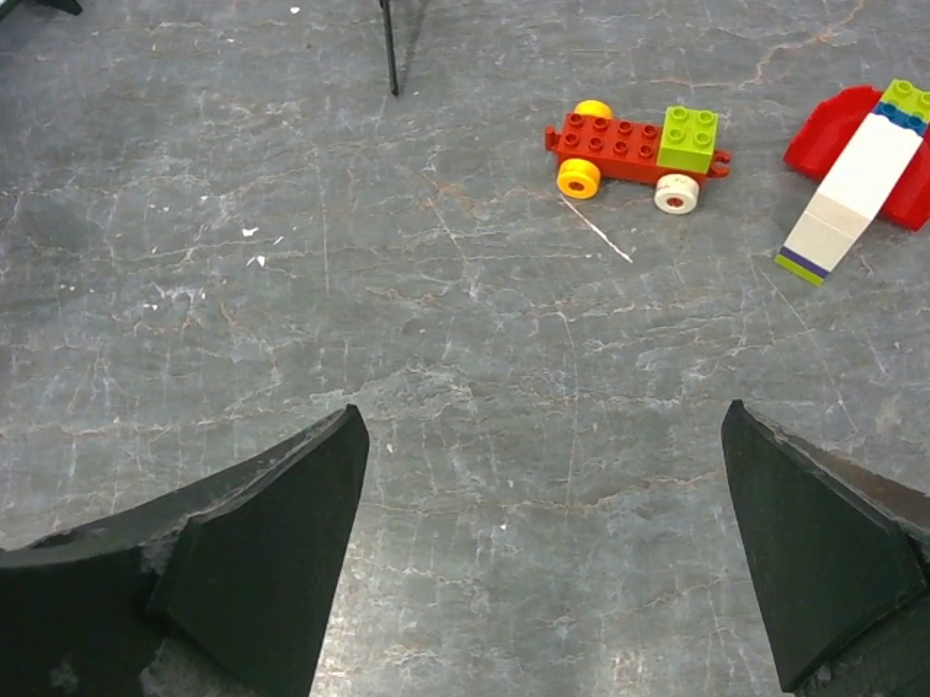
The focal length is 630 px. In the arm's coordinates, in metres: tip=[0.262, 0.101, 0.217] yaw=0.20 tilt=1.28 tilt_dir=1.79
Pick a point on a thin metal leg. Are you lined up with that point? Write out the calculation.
Thin metal leg: pixel (388, 35)
Spot straight below the gripper: (562, 527)
Error right in the picture ~ -0.124 m
Error up in the picture ~ 0.339 m
Picture right, in the arm's axes = (cos(yaw), sin(yaw)) = (cos(0.20), sin(0.20)) = (0.980, 0.199)
Picture up, in the arm's axes = (-sin(yaw), cos(yaw)) = (-0.199, 0.980)
Move = error right * picture right + error up * picture up = -0.124 * (0.980, 0.199) + 0.339 * (-0.199, 0.980) = (-0.189, 0.308) m
Goal = tip + move = (0.262, 0.101) + (-0.189, 0.308) = (0.073, 0.409) m
Length of the move = sqrt((-0.189)**2 + 0.308**2) = 0.361 m
Lined up (within 0.02 m)? 0.361 >= 0.02, so no
